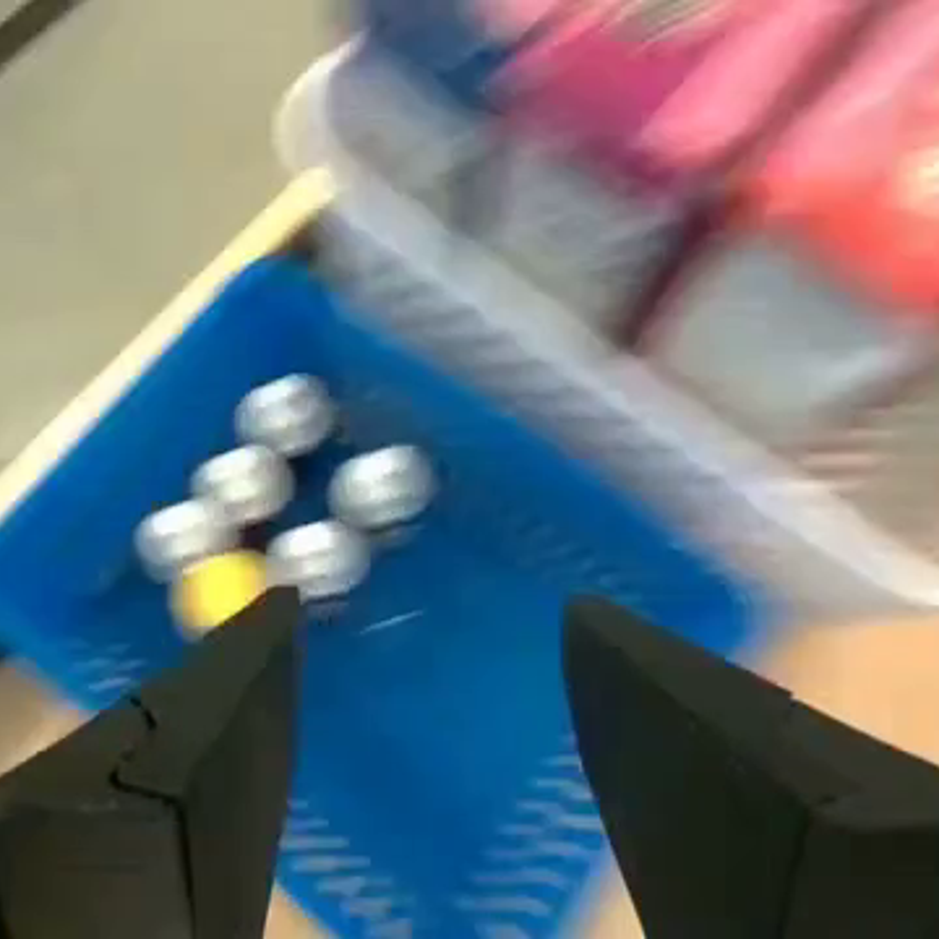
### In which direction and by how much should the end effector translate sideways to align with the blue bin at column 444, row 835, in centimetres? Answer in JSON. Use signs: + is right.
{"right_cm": 1.2}

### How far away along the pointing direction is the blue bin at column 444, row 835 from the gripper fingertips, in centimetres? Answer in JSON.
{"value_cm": 7.6}

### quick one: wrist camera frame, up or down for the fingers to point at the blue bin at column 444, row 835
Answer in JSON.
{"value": "down"}

